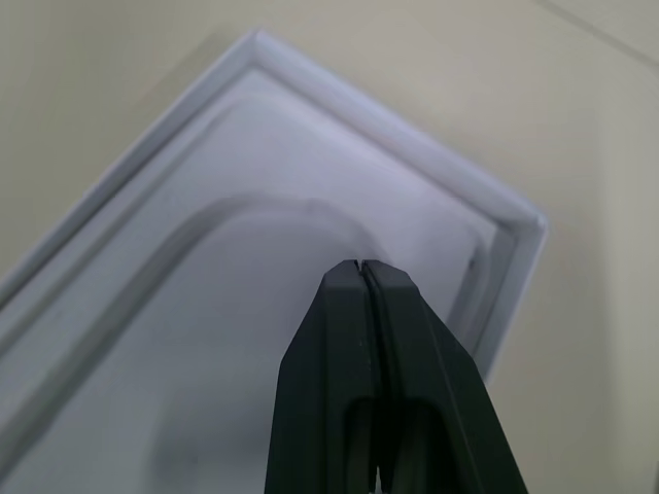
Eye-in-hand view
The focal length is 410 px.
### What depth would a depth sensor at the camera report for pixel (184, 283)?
Looks like 93 millimetres.

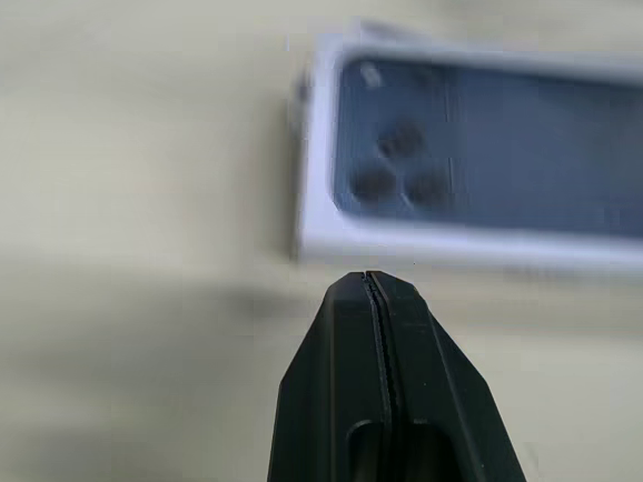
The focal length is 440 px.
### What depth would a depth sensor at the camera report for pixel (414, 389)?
Looks like 60 millimetres.

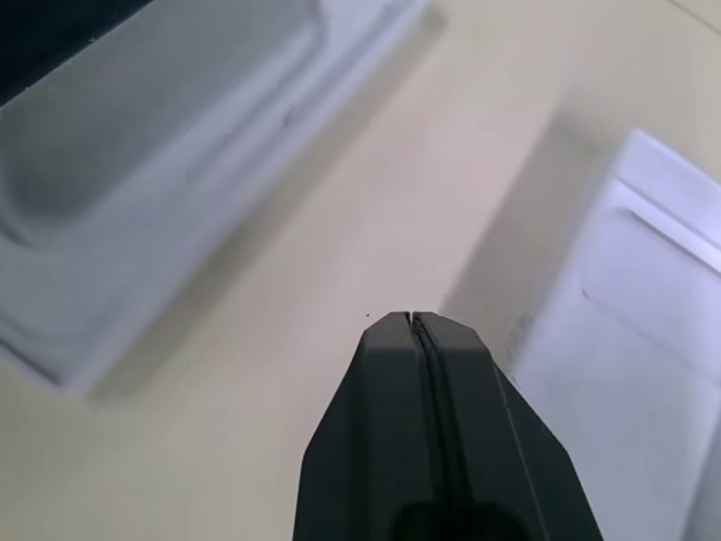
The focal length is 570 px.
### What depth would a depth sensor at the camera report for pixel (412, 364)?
Looks like 74 millimetres.

